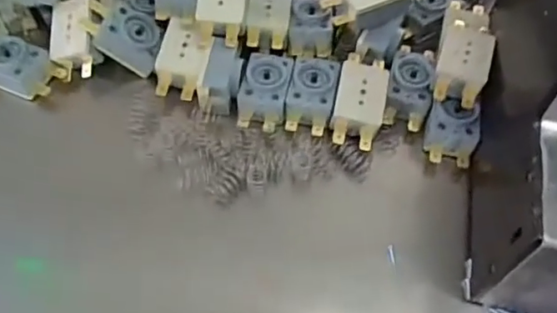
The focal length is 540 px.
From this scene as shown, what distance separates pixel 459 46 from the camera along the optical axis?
0.29 metres

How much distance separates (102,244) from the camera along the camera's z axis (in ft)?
1.25

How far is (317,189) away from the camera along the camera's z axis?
0.30 meters

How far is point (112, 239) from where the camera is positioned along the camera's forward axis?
0.38m

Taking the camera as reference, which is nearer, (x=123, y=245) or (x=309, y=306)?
(x=123, y=245)

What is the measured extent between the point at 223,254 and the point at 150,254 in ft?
0.20

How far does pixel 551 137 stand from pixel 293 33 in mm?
162

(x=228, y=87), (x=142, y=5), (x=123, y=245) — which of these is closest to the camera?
(x=228, y=87)

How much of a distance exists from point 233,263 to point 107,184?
12.2 cm

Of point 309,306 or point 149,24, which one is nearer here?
point 149,24

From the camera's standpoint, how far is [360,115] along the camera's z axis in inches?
11.48

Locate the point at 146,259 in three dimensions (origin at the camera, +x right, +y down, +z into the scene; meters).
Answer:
(-0.098, 0.076, 0.400)

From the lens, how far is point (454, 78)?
28.4cm

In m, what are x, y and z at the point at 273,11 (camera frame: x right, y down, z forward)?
(-0.003, -0.089, 0.328)

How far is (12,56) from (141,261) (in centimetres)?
16.9

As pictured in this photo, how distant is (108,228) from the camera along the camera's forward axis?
38.2cm

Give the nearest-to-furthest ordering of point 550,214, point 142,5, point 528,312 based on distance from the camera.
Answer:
1. point 550,214
2. point 528,312
3. point 142,5

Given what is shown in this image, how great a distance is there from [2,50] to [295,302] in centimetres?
28.8

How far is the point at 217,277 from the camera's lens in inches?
16.94

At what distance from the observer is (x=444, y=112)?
292mm

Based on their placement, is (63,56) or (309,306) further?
(309,306)

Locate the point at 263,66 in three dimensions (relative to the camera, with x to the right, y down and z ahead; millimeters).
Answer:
(-9, -51, 306)

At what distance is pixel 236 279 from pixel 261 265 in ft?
0.08
